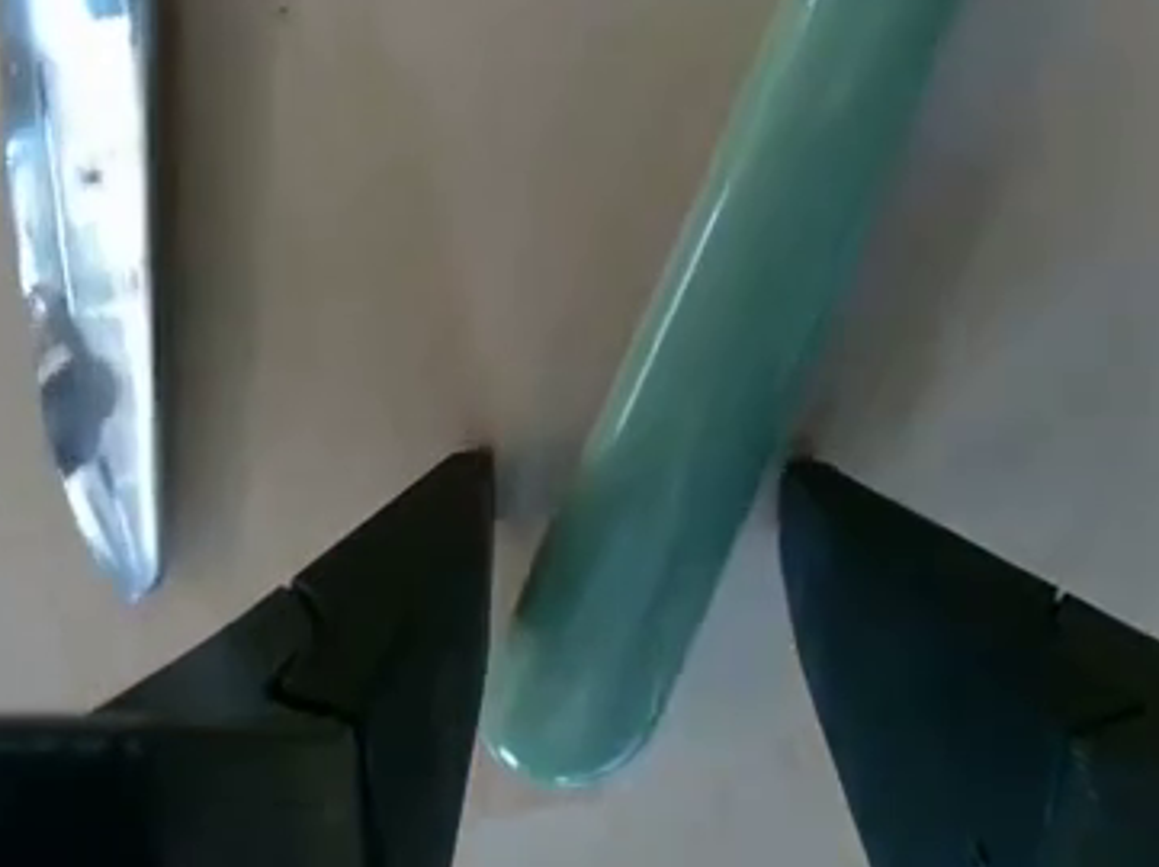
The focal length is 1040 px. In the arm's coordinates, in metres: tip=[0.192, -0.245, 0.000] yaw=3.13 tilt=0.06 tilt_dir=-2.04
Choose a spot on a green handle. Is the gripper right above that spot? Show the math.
Green handle: at (707, 428)
Spot straight below the gripper: (632, 517)
Offset right in the image ≈ 0.007 m
Offset up in the image ≈ 0.012 m
Image right, in the arm's axes = (cos(yaw), sin(yaw)) = (cos(3.13), sin(3.13)) = (-1.000, 0.012)
Image up, in the arm's axes = (-sin(yaw), cos(yaw)) = (-0.012, -1.000)
Move = offset right * image right + offset up * image up = 0.007 * (-1.000, 0.012) + 0.012 * (-0.012, -1.000) = (-0.007, -0.012) m
Goal = tip + move = (0.192, -0.245) + (-0.007, -0.012) = (0.185, -0.257) m
Distance to move = sqrt((-0.007)^2 + (-0.012)^2) = 0.014 m
Lined up (within 0.02 m)? 0.014 < 0.02, so yes
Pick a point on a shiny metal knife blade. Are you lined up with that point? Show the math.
Shiny metal knife blade: at (85, 203)
Spot straight below the gripper: (632, 517)
Offset right in the image ≈ -0.052 m
Offset up in the image ≈ 0.034 m
Image right, in the arm's axes = (cos(yaw), sin(yaw)) = (cos(3.13), sin(3.13)) = (-1.000, 0.012)
Image up, in the arm's axes = (-sin(yaw), cos(yaw)) = (-0.012, -1.000)
Move = offset right * image right + offset up * image up = -0.052 * (-1.000, 0.012) + 0.034 * (-0.012, -1.000) = (0.052, -0.035) m
Goal = tip + move = (0.192, -0.245) + (0.052, -0.035) = (0.244, -0.280) m
Distance to move = sqrt(0.052^2 + (-0.035)^2) = 0.063 m
Lined up (within 0.02 m)? 0.063 >= 0.02, so no
